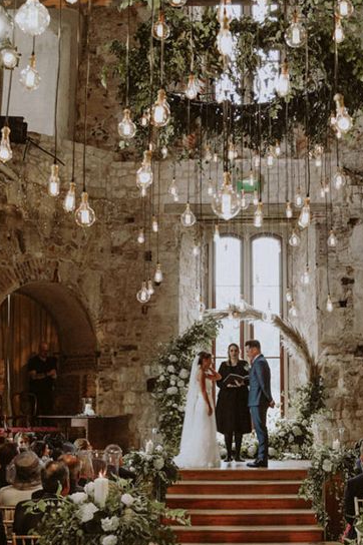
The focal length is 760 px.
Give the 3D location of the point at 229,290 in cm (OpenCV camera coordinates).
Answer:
(91, 34, 1446)

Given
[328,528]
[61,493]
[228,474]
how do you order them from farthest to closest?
[228,474]
[328,528]
[61,493]

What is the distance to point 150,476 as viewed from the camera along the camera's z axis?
8799 mm

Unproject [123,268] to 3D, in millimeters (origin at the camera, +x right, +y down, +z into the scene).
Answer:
(-1023, -60, 13743)

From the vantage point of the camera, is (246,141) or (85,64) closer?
(246,141)

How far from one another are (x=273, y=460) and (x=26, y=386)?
5231 millimetres

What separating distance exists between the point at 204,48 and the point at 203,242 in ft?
20.2

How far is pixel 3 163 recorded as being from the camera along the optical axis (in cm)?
1095

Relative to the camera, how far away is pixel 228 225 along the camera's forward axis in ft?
47.1

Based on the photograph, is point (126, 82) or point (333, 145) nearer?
point (126, 82)

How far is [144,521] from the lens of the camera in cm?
431

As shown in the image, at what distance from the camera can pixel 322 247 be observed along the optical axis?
531 inches

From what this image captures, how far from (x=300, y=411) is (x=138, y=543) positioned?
9079 millimetres

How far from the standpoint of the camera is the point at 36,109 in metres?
13.8

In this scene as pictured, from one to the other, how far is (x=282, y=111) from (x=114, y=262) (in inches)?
198

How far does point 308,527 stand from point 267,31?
5.57 meters

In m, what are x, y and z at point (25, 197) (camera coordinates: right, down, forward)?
(-2.42, -1.16, 12.11)

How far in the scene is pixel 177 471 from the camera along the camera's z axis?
9.20 meters

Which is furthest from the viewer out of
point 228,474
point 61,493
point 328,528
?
point 228,474

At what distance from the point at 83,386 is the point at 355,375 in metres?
4.83

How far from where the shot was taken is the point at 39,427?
38.5 ft

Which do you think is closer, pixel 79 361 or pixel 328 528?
pixel 328 528

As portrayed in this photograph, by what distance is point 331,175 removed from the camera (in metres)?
13.6
